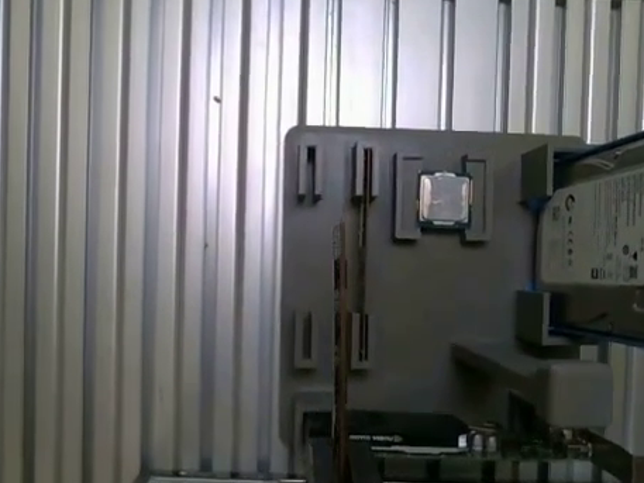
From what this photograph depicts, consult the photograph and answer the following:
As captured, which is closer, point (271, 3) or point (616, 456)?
point (616, 456)

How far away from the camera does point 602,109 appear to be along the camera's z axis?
40.1 cm

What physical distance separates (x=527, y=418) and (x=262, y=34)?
306 mm

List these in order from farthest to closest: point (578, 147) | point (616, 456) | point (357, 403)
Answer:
point (357, 403)
point (578, 147)
point (616, 456)

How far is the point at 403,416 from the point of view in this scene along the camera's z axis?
335 millimetres

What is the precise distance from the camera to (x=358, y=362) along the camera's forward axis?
0.349m

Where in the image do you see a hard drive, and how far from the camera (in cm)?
(615,241), 29.9 cm

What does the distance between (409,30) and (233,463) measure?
0.320m

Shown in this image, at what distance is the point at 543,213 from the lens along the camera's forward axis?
0.371 metres

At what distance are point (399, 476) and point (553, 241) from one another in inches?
7.38

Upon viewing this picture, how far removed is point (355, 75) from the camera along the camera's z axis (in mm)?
388

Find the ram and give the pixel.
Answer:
(340, 348)

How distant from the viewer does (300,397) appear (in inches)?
14.30

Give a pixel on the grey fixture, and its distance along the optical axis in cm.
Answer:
(410, 306), 37.4 cm

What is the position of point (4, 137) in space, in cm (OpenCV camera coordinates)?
(-21.1, -6.9, 36.5)

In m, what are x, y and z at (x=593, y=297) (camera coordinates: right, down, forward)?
(0.151, 0.032, 0.313)

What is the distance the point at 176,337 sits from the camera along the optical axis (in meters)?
0.369

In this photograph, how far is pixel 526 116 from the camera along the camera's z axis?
0.396 meters

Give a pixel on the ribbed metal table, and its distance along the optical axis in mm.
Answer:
[130, 293], 367 mm

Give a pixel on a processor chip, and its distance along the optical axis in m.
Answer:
(446, 199), 0.368 m

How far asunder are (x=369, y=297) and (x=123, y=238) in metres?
0.170
